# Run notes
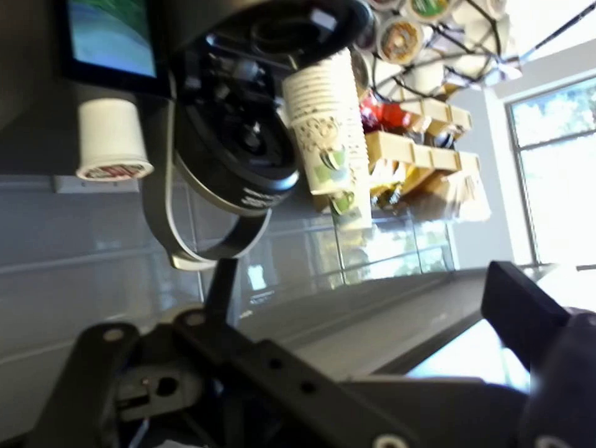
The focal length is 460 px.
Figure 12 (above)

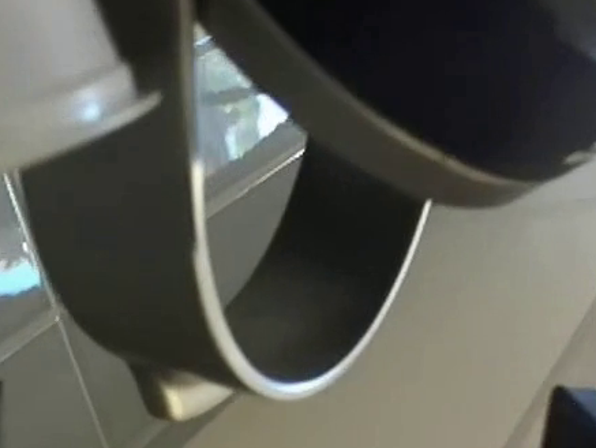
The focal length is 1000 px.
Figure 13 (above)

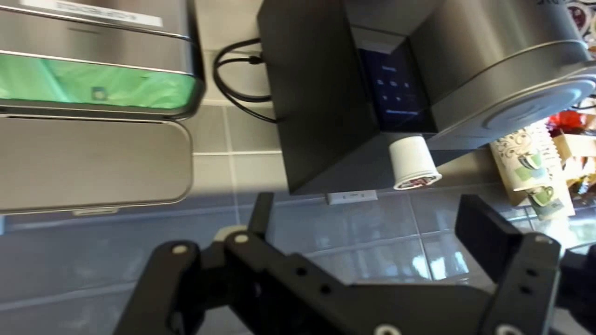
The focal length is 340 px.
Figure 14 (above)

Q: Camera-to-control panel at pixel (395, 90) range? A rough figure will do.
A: The control panel at pixel (395, 90) sits about 0.35 meters away.
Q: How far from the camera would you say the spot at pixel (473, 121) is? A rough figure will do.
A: It's about 0.35 meters away.
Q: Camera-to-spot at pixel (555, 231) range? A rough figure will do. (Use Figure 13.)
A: Around 0.81 meters.
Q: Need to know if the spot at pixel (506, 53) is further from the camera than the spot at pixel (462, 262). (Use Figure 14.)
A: no
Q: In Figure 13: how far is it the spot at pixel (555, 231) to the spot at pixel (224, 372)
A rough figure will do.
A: The distance is about 0.67 meters.
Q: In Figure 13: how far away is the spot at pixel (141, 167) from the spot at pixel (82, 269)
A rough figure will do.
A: Just about 0.03 meters.
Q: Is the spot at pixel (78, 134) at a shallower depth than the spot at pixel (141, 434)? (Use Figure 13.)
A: yes
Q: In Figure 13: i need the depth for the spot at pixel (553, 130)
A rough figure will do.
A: It's roughly 0.15 meters from the lens.
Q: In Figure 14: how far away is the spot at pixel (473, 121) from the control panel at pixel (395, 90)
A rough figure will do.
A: Around 0.09 meters.
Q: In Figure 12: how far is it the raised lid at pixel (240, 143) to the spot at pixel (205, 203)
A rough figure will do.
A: ~0.43 meters
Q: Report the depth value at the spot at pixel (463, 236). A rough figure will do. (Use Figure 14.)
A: 0.15 meters, roughly.
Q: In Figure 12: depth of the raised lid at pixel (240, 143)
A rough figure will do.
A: Approximately 0.34 meters.
